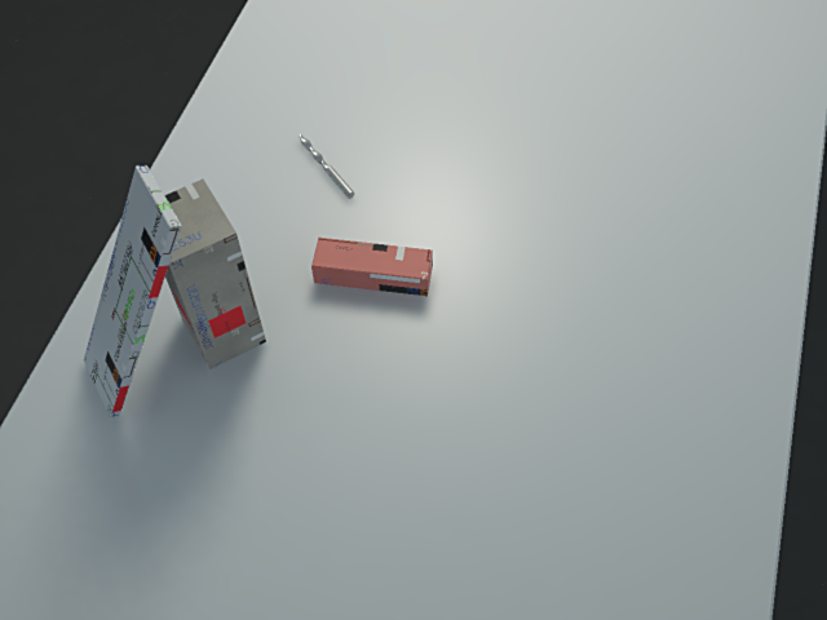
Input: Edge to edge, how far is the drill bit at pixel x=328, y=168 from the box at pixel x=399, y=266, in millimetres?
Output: 55
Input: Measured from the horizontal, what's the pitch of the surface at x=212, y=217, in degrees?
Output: 0
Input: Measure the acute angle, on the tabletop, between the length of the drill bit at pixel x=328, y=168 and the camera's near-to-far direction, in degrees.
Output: 34
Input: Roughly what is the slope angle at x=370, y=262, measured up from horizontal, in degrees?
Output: 0
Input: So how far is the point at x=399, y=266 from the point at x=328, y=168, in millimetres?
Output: 123
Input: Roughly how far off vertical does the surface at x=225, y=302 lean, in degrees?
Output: 0
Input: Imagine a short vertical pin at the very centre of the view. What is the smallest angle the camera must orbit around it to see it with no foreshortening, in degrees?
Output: 58
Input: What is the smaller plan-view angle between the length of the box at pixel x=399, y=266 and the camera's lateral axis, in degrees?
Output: 8
